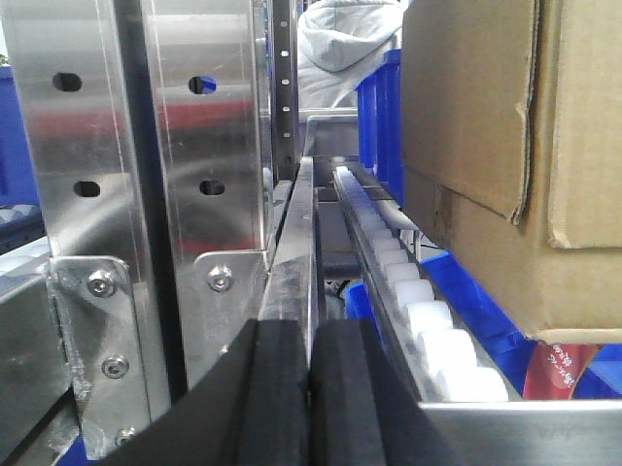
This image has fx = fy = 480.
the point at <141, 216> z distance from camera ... 24 cm
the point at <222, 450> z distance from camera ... 6 cm
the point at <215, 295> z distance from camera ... 26 cm
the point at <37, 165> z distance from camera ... 23 cm
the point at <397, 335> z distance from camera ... 25 cm
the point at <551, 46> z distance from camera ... 19 cm
